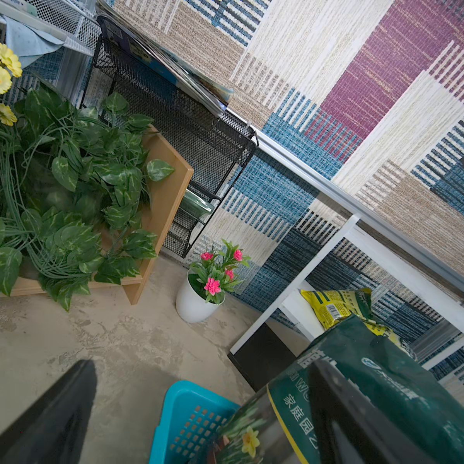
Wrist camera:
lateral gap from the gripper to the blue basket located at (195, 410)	left 12 mm
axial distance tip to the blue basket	138 mm
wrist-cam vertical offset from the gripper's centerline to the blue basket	down 266 mm
